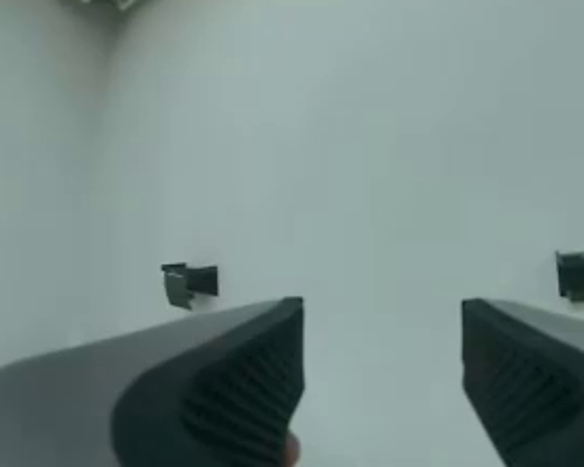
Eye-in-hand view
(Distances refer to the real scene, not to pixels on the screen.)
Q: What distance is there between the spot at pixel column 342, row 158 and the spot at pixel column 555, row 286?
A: 59.7 centimeters.
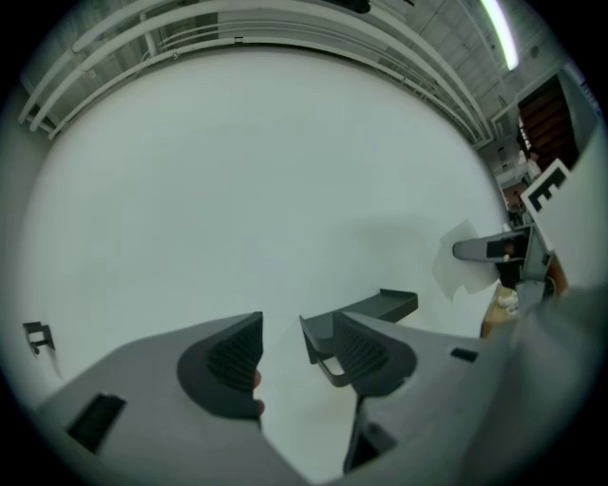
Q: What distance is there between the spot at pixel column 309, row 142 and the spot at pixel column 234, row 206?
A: 24.6 centimeters.
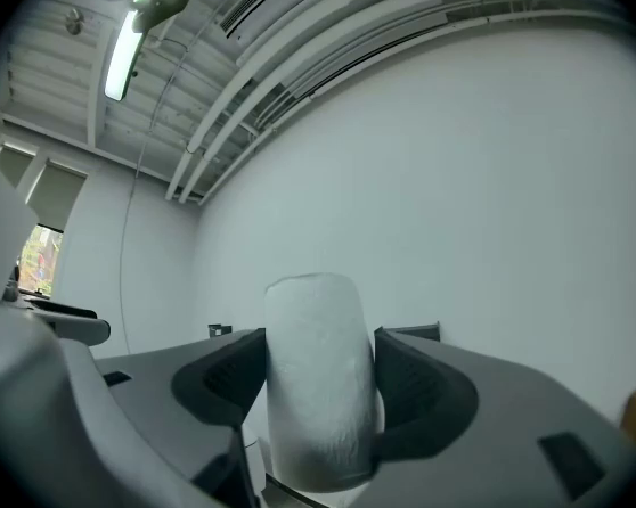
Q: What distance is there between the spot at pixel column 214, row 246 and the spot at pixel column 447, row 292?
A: 172.2 centimeters.
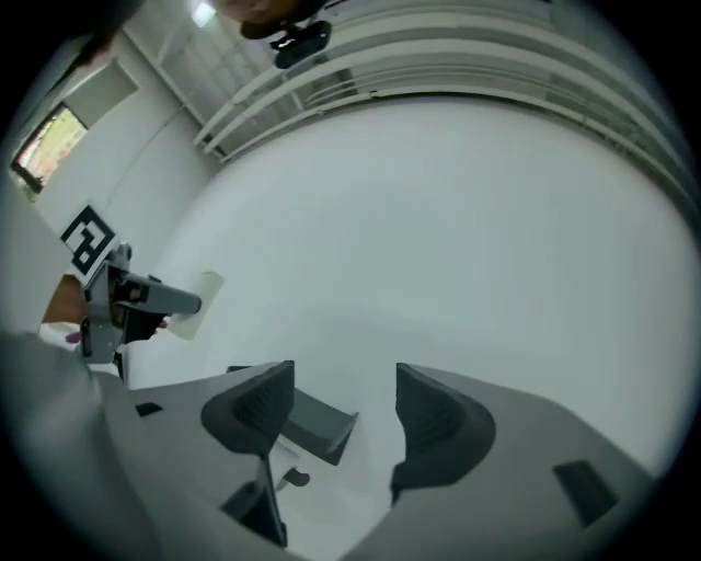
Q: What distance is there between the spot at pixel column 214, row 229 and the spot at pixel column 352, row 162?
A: 67.4 centimeters.
